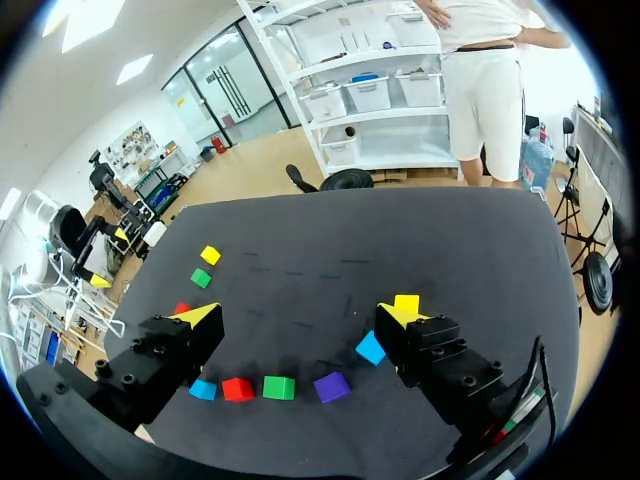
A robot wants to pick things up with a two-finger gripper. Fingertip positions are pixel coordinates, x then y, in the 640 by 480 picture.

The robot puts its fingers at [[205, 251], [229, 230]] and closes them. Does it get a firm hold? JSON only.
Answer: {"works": false, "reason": "misses"}

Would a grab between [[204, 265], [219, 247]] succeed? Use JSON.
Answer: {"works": true}

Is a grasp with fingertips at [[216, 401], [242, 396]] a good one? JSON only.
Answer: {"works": false, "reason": "finger_hits_object"}

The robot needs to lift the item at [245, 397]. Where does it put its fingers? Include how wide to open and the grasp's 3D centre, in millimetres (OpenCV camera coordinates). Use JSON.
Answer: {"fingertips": [[229, 407], [256, 373]], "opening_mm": 76, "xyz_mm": [-90, 226, 228]}

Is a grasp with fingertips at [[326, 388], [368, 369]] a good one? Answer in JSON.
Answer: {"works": false, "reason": "finger_hits_object"}

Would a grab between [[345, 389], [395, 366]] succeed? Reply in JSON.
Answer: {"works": false, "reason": "finger_hits_object"}

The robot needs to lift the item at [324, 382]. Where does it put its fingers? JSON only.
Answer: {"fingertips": [[315, 396], [356, 377]]}

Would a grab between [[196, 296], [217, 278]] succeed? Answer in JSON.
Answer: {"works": false, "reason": "misses"}

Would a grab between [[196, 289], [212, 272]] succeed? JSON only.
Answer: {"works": true}

